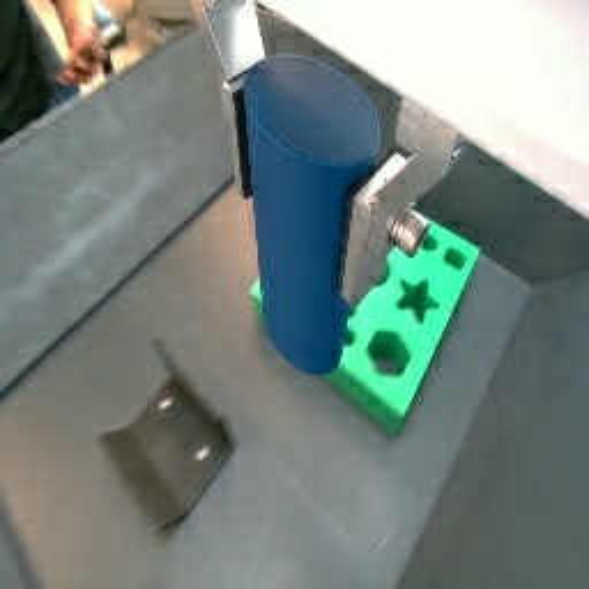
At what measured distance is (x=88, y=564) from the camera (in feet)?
1.303

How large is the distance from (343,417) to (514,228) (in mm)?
326

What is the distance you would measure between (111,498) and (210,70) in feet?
1.840

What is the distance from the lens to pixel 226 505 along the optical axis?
41.7 centimetres

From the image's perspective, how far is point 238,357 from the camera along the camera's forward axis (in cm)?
50.7

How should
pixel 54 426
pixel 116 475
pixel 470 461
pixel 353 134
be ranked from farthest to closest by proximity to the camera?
pixel 54 426
pixel 116 475
pixel 470 461
pixel 353 134

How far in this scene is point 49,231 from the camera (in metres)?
0.537

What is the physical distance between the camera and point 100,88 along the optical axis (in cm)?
58.1

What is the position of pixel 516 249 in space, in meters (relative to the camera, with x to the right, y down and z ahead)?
(0.337, -0.050, 0.525)

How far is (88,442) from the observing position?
461 mm

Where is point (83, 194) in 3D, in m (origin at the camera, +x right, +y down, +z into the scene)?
(-0.321, -0.118, 0.562)

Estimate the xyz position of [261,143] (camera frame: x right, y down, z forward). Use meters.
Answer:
(-0.008, -0.036, 0.113)

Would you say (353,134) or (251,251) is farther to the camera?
(251,251)

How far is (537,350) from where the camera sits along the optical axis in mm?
439

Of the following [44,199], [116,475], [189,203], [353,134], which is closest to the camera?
[353,134]

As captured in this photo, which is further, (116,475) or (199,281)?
(199,281)

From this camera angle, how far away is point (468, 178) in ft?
1.766

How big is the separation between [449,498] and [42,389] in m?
0.539

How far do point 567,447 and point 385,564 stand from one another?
0.648 feet

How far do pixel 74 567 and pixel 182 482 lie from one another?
131 millimetres

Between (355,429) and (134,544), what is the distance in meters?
0.276

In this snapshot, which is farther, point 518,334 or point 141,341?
point 141,341

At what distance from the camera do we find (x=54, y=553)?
40.5 cm
